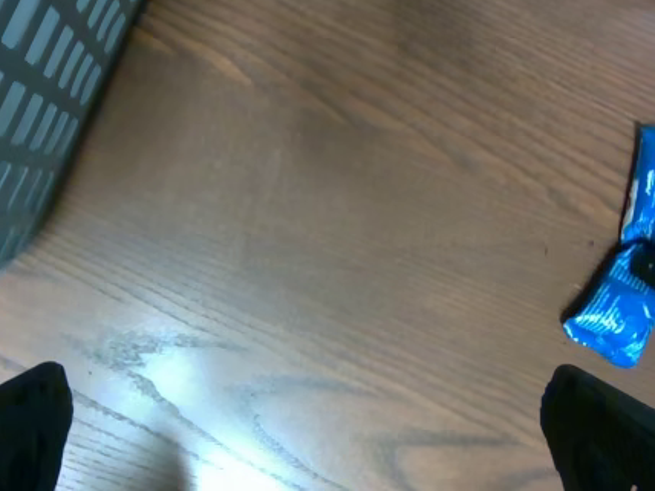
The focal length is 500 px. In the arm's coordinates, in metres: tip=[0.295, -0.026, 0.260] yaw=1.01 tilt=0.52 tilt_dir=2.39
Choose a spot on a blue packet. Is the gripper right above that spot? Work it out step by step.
Blue packet: pixel (614, 321)
Going straight down, the gripper lands at: (261, 280)
Error right in the picture ≈ 0.261 m
Error up in the picture ≈ -0.028 m
Picture right, in the arm's axes = (cos(yaw), sin(yaw)) = (cos(1.01), sin(1.01)) = (0.532, 0.847)
Picture up, in the arm's axes = (-sin(yaw), cos(yaw)) = (-0.847, 0.532)
Move = error right · picture right + error up · picture up = 0.261 · (0.532, 0.847) + (-0.028) · (-0.847, 0.532) = (0.163, 0.206) m
Target = tip + move = (0.295, -0.026) + (0.163, 0.206) = (0.458, 0.180) m
Length of the move = √(0.163² + 0.206²) = 0.263 m
Lined up (within 0.02 m)? 0.263 ≥ 0.02, so no
